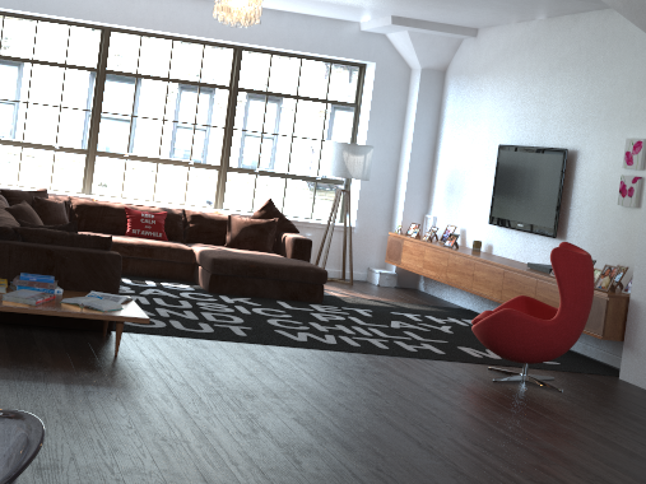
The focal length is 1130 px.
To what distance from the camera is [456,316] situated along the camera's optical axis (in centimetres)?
1129

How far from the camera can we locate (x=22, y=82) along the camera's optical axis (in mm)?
12324

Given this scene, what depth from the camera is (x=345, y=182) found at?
1364cm

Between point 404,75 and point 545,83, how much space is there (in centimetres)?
268

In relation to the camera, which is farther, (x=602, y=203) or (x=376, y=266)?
(x=376, y=266)

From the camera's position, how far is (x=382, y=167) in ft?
44.0

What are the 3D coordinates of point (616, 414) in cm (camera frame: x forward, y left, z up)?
(750, -185, -109)

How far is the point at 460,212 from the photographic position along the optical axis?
12486 millimetres

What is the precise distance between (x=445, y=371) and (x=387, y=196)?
548 centimetres

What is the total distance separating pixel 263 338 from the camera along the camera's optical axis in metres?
8.44

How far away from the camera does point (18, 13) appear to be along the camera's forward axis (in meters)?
12.2

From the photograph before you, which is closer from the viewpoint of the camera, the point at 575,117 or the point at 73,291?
the point at 73,291

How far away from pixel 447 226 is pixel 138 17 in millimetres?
4105

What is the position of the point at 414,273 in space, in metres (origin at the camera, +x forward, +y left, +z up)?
(13.35, -1.05, -0.36)

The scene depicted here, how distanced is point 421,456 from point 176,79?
26.4 ft

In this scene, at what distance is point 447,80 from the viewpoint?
13104mm

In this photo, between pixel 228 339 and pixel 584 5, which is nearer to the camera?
pixel 228 339

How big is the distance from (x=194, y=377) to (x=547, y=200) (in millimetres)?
4947

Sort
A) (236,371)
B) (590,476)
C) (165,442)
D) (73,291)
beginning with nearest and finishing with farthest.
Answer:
(165,442), (590,476), (236,371), (73,291)

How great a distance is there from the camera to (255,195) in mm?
13356

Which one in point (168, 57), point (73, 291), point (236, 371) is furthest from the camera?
point (168, 57)

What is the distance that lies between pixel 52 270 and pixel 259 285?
3277 millimetres

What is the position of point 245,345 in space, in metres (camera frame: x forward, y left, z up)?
(8.05, 0.55, -0.73)
